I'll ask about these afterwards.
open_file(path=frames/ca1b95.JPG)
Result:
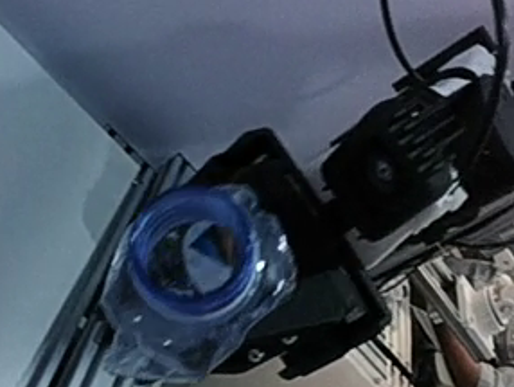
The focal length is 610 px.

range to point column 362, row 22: 67.1 centimeters
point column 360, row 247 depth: 26.1 centimeters
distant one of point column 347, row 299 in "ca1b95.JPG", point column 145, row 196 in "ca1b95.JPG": point column 145, row 196 in "ca1b95.JPG"
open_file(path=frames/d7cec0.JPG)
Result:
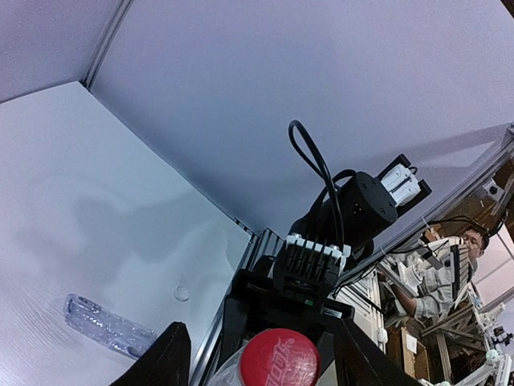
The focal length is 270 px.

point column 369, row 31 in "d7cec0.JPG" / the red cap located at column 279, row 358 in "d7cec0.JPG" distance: 65.3 centimeters
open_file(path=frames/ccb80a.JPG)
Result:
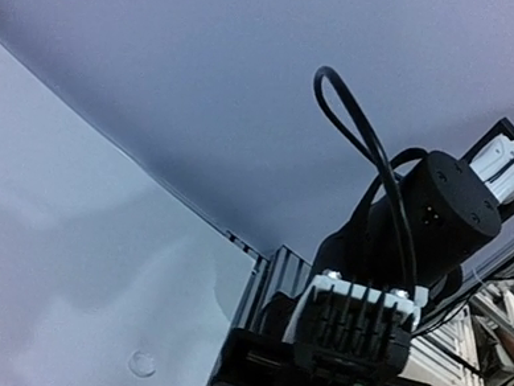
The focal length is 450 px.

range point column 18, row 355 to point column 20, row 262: 11.7 centimeters
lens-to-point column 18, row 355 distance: 41.7 centimeters
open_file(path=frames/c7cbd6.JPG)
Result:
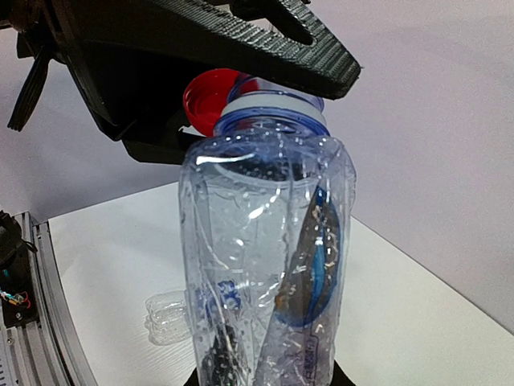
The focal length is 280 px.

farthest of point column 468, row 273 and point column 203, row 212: point column 468, row 273
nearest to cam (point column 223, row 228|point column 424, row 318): point column 223, row 228
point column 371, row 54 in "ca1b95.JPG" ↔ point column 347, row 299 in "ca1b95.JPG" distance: 48.9 centimeters
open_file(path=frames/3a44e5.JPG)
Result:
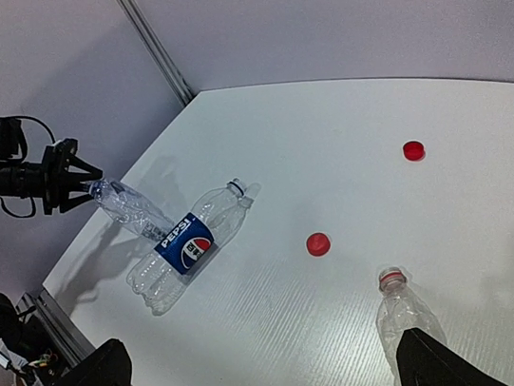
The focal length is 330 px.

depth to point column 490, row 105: 44.4 centimeters
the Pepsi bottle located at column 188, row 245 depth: 45.9 centimeters
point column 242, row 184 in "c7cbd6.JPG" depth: 6.1 centimeters
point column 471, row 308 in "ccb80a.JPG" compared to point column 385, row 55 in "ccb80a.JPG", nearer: point column 385, row 55 in "ccb80a.JPG"
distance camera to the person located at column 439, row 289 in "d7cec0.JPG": 121.8 centimeters
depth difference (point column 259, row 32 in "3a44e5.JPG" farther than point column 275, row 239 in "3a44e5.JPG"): 23.2 centimeters
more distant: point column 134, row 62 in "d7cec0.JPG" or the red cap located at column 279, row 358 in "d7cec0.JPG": point column 134, row 62 in "d7cec0.JPG"
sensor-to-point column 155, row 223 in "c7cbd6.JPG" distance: 60.9 centimeters
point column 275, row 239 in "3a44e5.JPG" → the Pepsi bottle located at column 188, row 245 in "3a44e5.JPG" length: 12.5 centimeters
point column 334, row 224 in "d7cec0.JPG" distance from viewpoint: 23.6 centimeters
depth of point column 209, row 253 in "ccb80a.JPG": 70.5 centimeters
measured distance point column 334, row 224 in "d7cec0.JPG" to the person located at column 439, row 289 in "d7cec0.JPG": 148.2 centimeters
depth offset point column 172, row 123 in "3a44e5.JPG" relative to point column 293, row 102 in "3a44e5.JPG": 20.3 centimeters
